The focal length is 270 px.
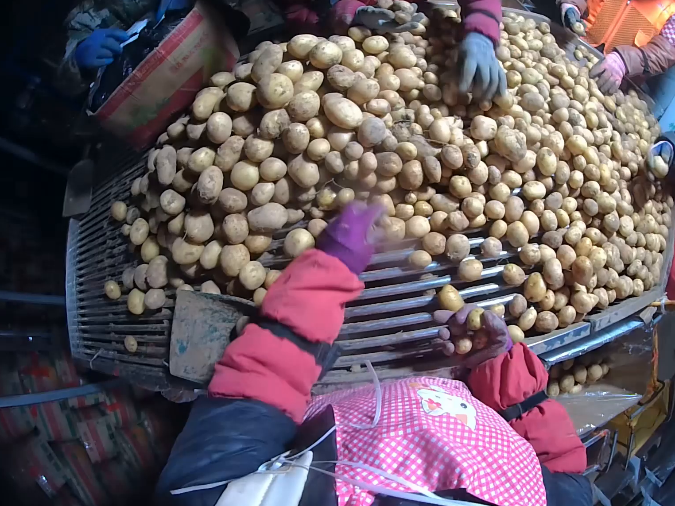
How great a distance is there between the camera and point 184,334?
0.49 m

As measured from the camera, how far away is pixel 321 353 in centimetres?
36.6

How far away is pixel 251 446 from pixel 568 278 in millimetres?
593

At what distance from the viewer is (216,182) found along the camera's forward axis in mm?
441

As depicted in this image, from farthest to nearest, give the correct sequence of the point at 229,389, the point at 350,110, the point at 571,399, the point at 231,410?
the point at 571,399 → the point at 350,110 → the point at 229,389 → the point at 231,410

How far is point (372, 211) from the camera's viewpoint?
1.357 feet

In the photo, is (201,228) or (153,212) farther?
(153,212)

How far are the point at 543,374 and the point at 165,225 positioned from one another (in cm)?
81.4

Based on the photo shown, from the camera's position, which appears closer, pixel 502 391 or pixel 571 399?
pixel 502 391

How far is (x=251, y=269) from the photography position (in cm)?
48.3

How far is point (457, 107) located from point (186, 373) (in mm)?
811

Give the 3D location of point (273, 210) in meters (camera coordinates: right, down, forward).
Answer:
(-0.118, -0.077, 0.490)

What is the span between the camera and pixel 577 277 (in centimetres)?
35.8

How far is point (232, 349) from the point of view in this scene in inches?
12.12

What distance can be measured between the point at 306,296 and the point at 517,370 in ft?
1.04

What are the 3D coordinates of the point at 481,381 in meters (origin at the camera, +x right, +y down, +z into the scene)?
(0.210, 0.193, 0.333)

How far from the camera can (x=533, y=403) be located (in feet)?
0.89

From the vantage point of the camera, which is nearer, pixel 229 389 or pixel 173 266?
pixel 229 389

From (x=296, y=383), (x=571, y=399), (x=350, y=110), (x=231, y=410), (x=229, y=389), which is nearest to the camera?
(x=231, y=410)

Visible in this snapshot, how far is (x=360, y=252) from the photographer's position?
1.304 ft

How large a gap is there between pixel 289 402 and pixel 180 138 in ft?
1.93

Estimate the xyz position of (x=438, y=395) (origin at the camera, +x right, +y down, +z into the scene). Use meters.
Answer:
(0.106, 0.156, 0.252)

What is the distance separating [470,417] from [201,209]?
21.85 inches
